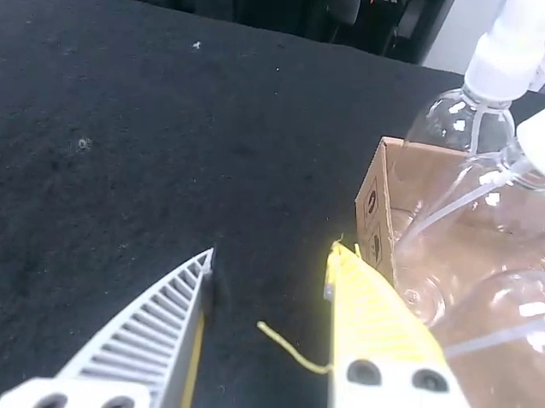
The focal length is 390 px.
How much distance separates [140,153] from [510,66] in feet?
0.708

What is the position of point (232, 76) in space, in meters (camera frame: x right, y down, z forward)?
(-0.036, -0.115, 0.347)

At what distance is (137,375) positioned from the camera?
0.079 meters

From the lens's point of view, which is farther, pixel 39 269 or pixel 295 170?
pixel 295 170

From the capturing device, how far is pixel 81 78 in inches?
12.34

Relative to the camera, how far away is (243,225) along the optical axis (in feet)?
0.771

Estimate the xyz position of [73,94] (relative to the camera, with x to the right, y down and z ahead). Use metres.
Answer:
(-0.154, -0.085, 0.298)

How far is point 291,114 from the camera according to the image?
320mm

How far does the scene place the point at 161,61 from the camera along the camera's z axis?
348mm

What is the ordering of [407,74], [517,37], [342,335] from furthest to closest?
[407,74], [517,37], [342,335]

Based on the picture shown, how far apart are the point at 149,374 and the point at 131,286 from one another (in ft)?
0.418

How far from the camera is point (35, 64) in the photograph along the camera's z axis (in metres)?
0.318

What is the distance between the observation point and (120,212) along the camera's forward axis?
0.228 meters

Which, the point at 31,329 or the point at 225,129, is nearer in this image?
the point at 31,329

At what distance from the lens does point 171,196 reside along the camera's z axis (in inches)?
9.53

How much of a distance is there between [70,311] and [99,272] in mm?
24

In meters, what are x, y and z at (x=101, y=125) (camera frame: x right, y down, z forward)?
(-0.123, -0.056, 0.277)

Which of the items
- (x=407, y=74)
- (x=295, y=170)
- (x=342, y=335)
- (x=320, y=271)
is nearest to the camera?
(x=342, y=335)

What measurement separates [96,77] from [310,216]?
0.705ft

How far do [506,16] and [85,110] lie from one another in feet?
0.879

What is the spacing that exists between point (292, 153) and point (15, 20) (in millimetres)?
303

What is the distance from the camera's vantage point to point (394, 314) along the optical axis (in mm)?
96

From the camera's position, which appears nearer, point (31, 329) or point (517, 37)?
point (517, 37)
